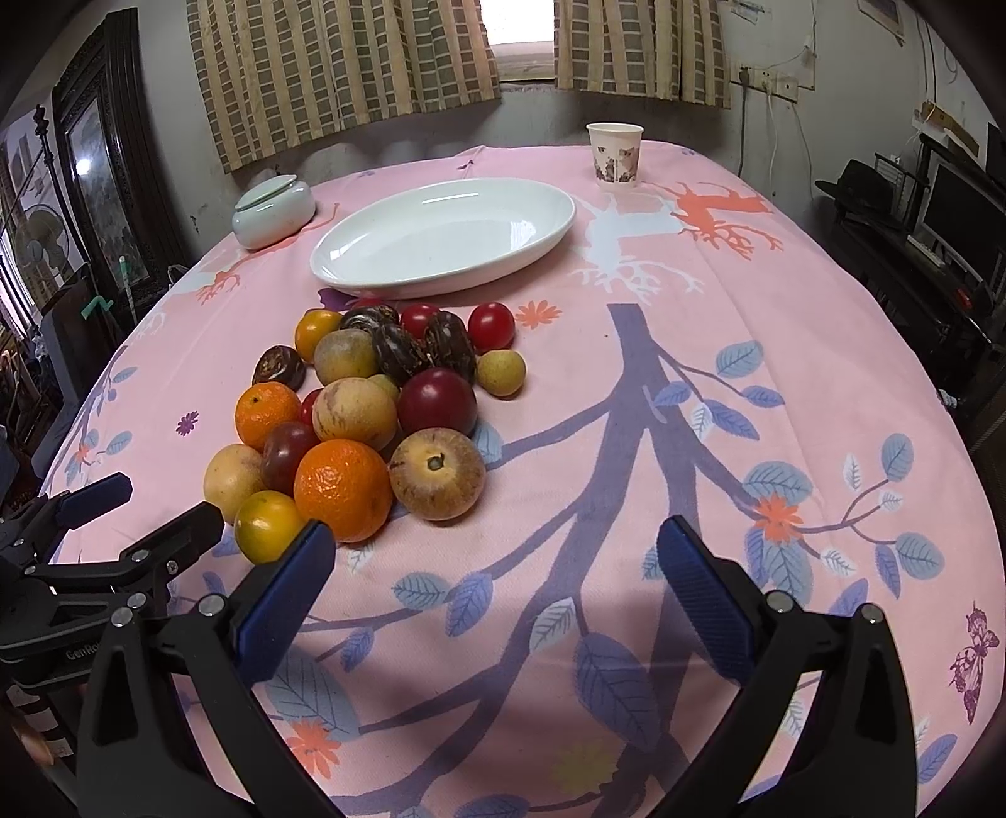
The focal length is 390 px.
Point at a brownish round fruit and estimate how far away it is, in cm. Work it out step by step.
Location: (438, 470)
Endpoints: (407, 437), (467, 510)
Size in the image = √((467 - 407)² + (510 - 437)²) = 94 px
True size ≈ 4.1 cm
Distance from the camera = focal length · true size / size in the image = 390 · 4.1 / 94 = 17.0 cm
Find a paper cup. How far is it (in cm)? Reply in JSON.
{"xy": [616, 143], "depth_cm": 36.9}
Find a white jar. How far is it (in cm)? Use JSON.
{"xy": [277, 206], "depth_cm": 43.4}
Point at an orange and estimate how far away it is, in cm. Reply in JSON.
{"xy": [340, 484], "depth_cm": 14.8}
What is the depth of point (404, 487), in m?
0.158
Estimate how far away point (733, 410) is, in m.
0.191
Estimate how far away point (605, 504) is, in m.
0.168
